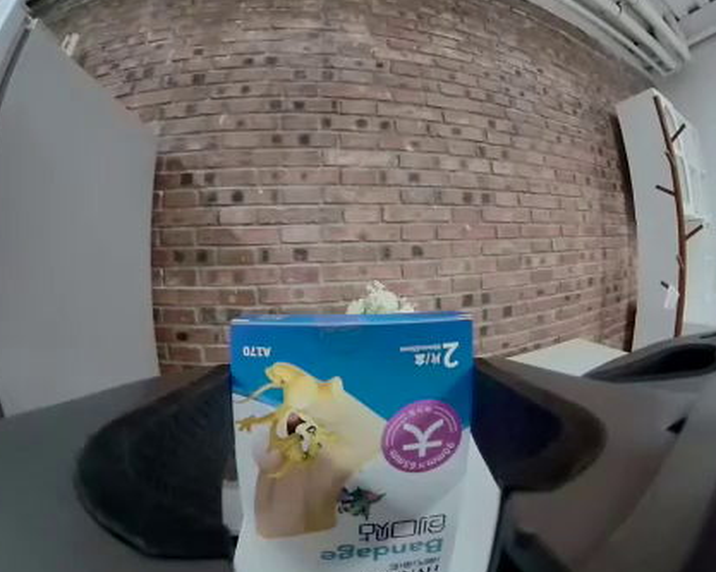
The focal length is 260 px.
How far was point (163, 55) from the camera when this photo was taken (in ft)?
1.77

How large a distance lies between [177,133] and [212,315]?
0.56m

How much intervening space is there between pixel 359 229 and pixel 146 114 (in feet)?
2.58

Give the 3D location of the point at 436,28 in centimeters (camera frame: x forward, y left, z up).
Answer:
(68.6, -31.9, 98.0)

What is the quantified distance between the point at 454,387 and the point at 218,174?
0.79m

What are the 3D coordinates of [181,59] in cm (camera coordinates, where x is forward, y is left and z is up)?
(55.5, 59.7, 72.7)

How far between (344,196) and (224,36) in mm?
714

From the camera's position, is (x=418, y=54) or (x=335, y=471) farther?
(x=418, y=54)

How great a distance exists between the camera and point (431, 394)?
0.08m

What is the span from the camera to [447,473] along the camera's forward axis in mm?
83

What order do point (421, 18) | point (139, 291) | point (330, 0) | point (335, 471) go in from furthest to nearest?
point (421, 18)
point (330, 0)
point (139, 291)
point (335, 471)

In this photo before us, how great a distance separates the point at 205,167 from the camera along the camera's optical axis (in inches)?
24.94

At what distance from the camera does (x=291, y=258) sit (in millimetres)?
714

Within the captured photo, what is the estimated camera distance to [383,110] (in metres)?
0.70

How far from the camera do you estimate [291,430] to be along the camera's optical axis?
0.08 meters

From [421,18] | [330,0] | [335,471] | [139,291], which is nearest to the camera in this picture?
[335,471]

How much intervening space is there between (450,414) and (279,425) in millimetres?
56

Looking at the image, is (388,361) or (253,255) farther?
(253,255)

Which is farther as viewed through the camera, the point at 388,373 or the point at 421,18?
the point at 421,18

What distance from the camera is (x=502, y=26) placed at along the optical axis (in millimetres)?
732

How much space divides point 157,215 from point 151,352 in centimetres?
39.0

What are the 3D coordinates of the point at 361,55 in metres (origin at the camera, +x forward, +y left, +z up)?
(0.659, -0.015, 0.760)

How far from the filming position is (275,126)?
0.65m
